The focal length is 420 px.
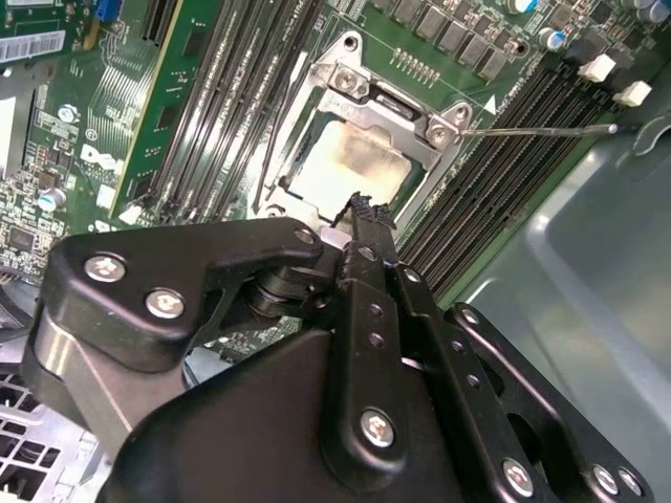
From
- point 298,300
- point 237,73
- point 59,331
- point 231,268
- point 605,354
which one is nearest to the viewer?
point 59,331

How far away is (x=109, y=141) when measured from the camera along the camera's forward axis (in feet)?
0.606

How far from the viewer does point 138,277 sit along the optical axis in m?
0.072

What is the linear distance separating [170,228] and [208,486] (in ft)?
0.175

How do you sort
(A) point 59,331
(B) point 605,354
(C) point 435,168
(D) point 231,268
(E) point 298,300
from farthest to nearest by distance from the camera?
(C) point 435,168
(B) point 605,354
(E) point 298,300
(D) point 231,268
(A) point 59,331

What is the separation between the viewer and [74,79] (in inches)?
6.71

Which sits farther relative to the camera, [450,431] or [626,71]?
[626,71]

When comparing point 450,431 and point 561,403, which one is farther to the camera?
point 561,403

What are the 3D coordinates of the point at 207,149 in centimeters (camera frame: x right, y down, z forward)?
(-5.6, -4.5, 18.5)

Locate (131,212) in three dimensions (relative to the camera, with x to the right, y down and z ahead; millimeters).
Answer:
(-89, -16, 182)

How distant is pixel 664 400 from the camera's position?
12.4 cm

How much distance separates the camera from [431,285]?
22.8 centimetres

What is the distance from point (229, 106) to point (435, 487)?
0.523 ft

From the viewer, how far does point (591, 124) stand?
18.1 centimetres

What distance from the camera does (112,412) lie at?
62 millimetres

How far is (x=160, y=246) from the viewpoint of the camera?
8.2cm

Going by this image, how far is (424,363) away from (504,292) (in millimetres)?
130

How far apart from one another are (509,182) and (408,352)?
129 millimetres

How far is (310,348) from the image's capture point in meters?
0.082

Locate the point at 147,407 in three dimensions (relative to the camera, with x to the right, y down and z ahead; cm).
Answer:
(-2.9, 2.4, 6.3)

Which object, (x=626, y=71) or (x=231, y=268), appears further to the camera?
(x=626, y=71)

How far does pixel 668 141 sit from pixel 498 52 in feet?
0.245

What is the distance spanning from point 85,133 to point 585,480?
21.2 cm
